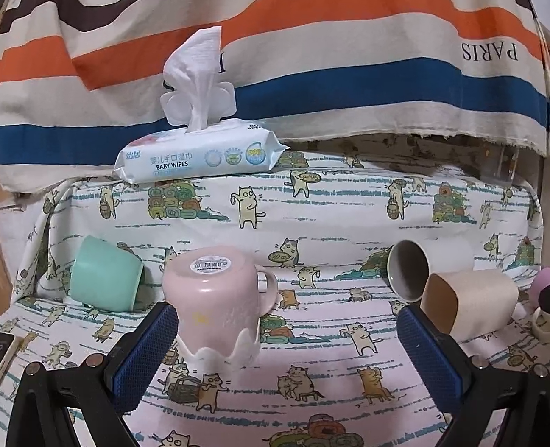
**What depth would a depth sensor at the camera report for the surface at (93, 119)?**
11.6 inches.

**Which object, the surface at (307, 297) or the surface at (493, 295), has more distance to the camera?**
The surface at (307, 297).

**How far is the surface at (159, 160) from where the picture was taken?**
11.2 inches.

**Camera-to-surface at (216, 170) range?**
11.9 inches.

